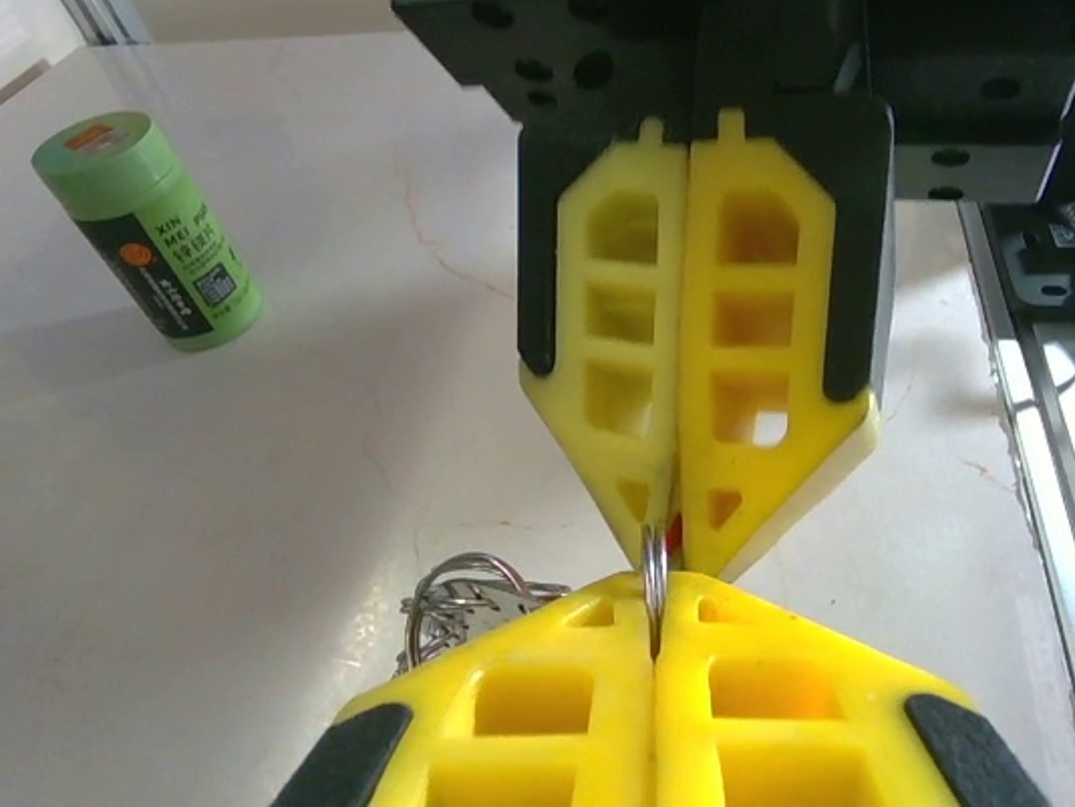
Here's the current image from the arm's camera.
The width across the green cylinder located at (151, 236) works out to 50 mm.
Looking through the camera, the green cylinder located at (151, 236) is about 344 mm away.
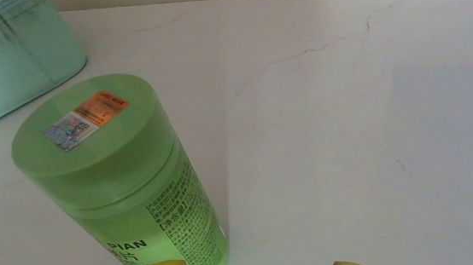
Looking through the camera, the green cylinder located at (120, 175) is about 102 mm away.
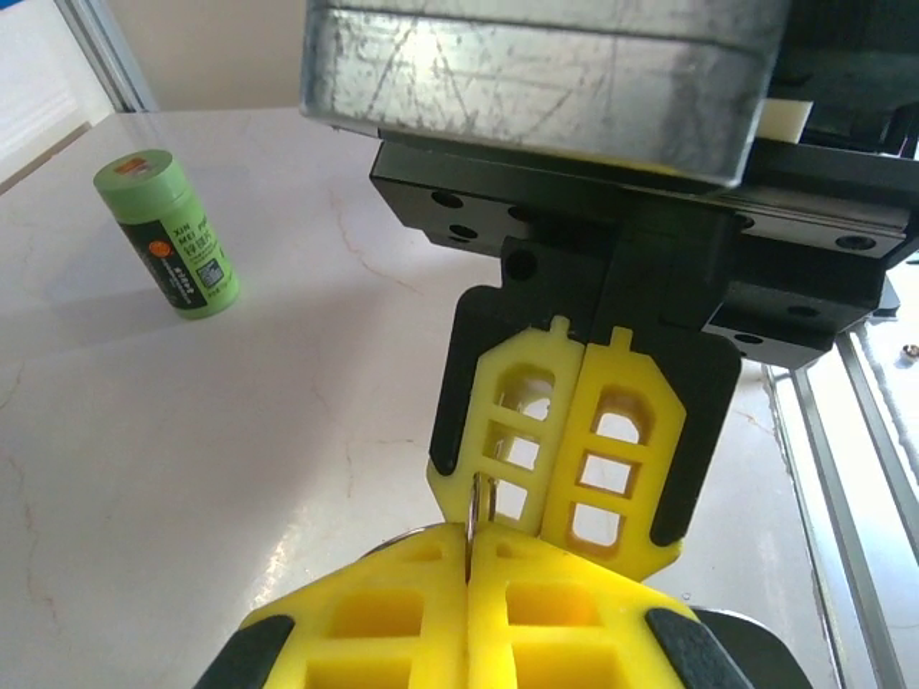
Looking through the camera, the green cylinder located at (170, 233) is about 355 mm away.
